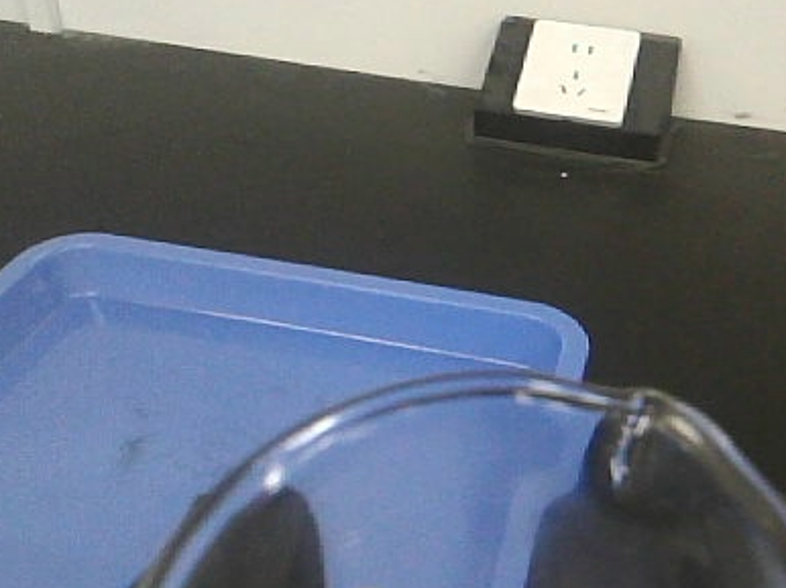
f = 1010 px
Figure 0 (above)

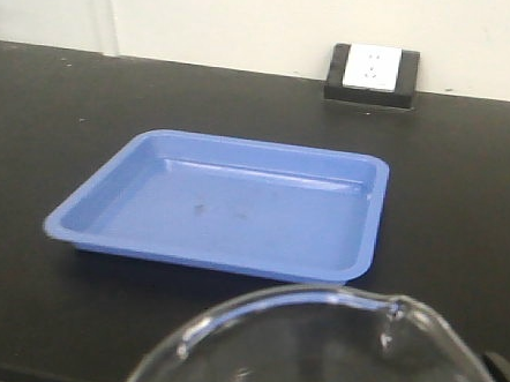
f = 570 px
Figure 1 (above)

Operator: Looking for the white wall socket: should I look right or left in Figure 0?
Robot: Right
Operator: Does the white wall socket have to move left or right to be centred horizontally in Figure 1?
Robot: Left
